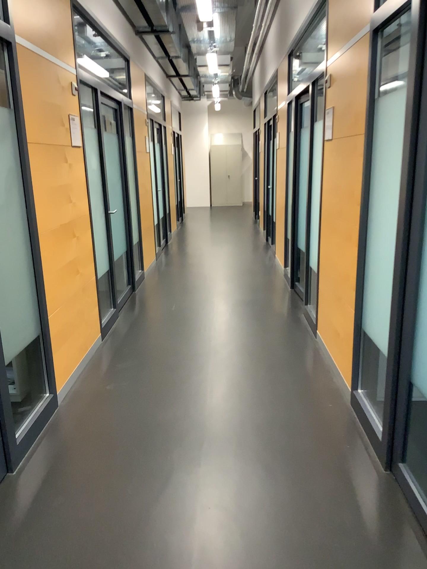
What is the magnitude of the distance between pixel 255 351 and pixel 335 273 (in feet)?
2.95

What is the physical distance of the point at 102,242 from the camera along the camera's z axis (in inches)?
161

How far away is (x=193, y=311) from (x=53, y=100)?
237 centimetres

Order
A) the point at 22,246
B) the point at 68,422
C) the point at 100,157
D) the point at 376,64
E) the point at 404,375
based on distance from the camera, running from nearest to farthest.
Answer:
the point at 404,375 → the point at 376,64 → the point at 22,246 → the point at 68,422 → the point at 100,157

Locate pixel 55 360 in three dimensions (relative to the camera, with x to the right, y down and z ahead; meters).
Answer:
(-0.96, 0.50, 2.89)

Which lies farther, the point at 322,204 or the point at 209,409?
the point at 322,204

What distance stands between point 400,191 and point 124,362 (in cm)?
238

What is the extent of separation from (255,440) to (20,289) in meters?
1.48

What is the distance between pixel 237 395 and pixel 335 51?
2.34m

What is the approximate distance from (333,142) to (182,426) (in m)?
2.08

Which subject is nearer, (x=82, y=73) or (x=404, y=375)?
(x=404, y=375)

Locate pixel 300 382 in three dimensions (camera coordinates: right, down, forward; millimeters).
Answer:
(586, 695, 3146)

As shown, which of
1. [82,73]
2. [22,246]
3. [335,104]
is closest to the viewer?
[22,246]

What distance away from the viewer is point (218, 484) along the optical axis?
218 centimetres

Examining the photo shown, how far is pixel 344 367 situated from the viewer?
9.96ft

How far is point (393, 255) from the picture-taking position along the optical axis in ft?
6.49

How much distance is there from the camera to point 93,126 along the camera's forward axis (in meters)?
3.80

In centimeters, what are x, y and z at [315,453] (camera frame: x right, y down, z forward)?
(52, 89, 239)

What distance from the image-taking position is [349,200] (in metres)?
2.81

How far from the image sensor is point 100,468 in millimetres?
2309

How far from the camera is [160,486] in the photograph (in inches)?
85.4

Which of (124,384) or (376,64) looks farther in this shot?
(124,384)

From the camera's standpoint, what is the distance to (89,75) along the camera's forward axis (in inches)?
142
